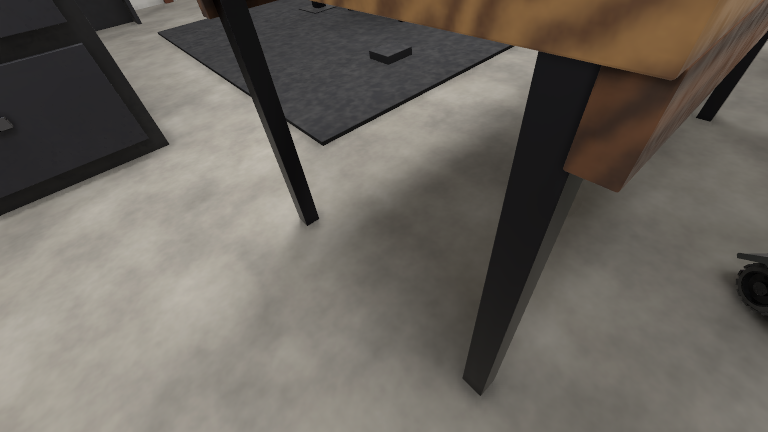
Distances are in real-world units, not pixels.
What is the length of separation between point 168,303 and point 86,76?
3.222 feet

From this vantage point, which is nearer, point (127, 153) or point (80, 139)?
point (80, 139)

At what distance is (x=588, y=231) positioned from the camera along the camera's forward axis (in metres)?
0.976

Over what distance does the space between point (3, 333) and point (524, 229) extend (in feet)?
4.548

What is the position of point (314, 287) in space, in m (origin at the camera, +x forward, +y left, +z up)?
(0.927, 0.198, -0.204)

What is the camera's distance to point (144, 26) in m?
3.309

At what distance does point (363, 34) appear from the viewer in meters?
2.409

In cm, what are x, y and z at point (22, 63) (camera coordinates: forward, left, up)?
(111.5, 124.2, 52.4)

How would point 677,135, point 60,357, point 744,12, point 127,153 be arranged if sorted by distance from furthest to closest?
1. point 127,153
2. point 677,135
3. point 60,357
4. point 744,12

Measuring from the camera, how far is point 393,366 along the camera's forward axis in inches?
29.74

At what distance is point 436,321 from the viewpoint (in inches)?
32.37

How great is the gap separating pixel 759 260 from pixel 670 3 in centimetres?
92.7

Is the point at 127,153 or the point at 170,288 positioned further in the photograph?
the point at 127,153

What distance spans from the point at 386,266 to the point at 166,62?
2.576m

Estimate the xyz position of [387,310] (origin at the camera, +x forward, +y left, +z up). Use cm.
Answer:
(85.6, -0.9, -24.9)

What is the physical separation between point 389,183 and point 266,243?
19.01 inches

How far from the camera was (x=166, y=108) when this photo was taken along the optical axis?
6.134 ft

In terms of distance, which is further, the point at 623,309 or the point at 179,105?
the point at 179,105

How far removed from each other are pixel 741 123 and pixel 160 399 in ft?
7.028

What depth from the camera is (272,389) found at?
2.443 ft

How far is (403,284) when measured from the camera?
2.974ft

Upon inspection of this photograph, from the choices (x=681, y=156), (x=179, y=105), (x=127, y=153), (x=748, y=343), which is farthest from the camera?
(x=179, y=105)

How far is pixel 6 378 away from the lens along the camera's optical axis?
0.822 m
